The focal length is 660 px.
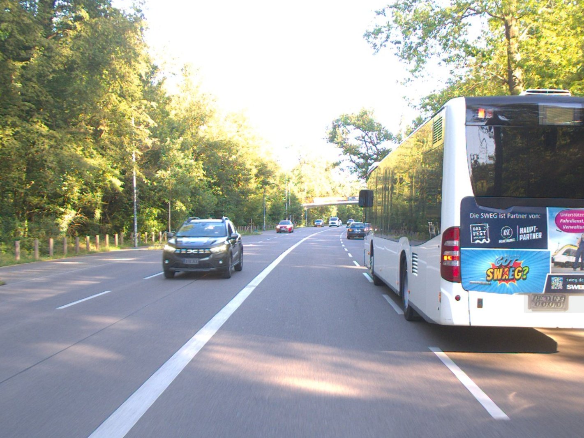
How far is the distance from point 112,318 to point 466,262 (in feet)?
21.5

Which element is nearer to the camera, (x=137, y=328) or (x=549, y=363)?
(x=549, y=363)

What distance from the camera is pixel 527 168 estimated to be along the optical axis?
21.4 feet

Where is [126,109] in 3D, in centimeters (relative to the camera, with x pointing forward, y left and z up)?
(3631, 894, 563)

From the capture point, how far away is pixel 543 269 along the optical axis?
21.4 ft

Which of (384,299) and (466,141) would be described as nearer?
(466,141)

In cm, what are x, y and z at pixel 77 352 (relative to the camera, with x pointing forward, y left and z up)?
(811, 259, -153)

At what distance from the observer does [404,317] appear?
11049 millimetres

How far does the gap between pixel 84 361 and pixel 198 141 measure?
2323 inches

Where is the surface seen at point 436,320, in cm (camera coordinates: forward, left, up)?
(804, -176, -118)

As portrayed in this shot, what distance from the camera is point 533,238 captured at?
21.4ft

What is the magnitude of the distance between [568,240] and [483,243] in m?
0.84

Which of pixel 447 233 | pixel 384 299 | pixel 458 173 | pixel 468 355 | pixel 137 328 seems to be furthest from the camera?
pixel 384 299

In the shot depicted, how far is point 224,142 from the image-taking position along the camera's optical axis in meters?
69.3

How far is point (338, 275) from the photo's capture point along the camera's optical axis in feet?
65.2

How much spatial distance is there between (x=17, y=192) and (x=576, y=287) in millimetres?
28406

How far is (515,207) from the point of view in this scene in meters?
6.52

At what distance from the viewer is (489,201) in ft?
21.4

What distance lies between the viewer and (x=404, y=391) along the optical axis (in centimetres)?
626

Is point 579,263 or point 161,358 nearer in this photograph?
point 579,263

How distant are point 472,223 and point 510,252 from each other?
18.1 inches

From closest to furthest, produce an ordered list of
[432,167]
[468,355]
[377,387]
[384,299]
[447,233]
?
[377,387] → [447,233] → [468,355] → [432,167] → [384,299]

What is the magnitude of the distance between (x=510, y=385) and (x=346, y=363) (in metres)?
1.80
